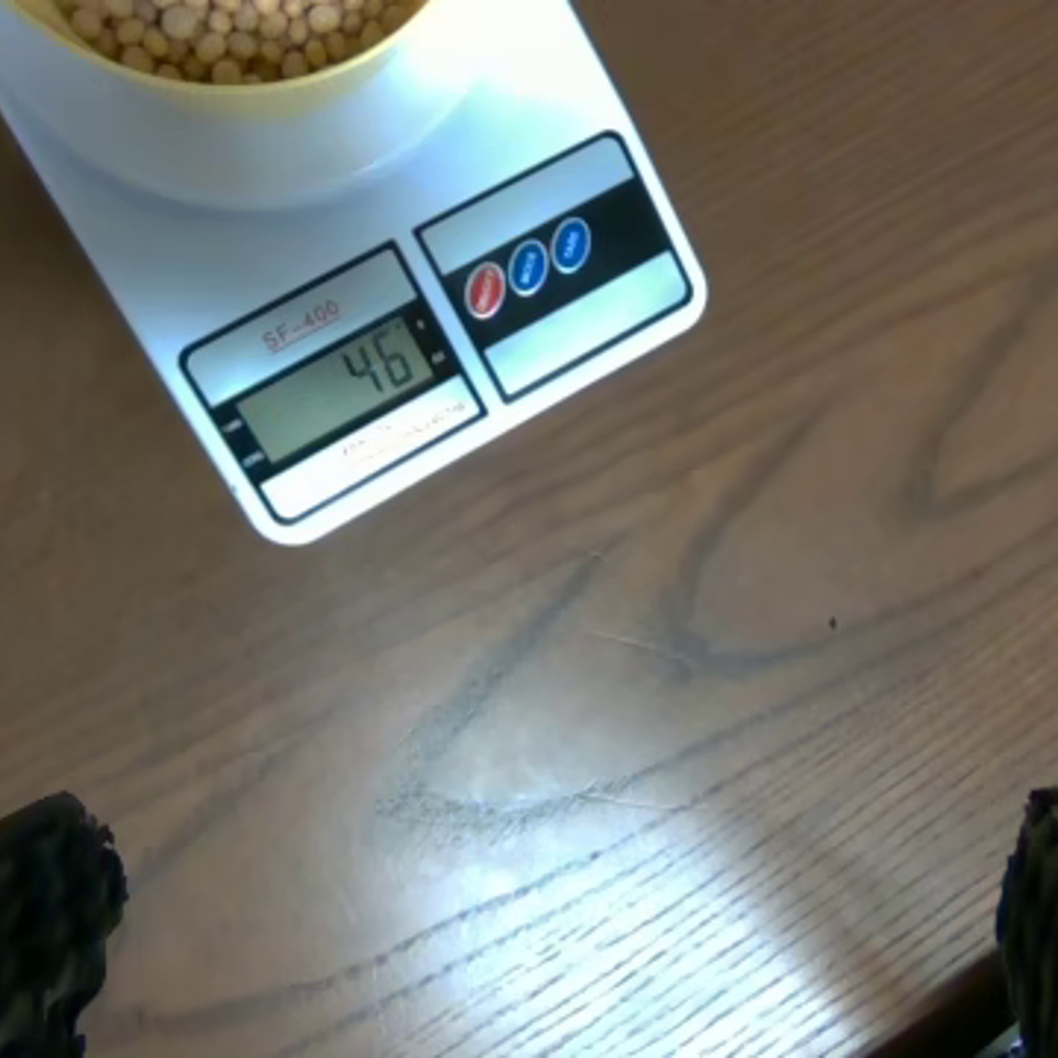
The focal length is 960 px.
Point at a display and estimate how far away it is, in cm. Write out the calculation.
Pixel: (374, 368)
Opposite edges: (254, 433), (418, 346)
Span in the image = √((418 − 254)² + (433 − 346)²) = 186 px
Physical span ≈ 5.2 cm
Depth = focal length × physical span / span in the image = 960 × 5.2 / 186 = 26.8 cm
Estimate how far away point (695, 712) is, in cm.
31.0
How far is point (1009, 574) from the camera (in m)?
0.331
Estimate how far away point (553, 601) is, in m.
0.300
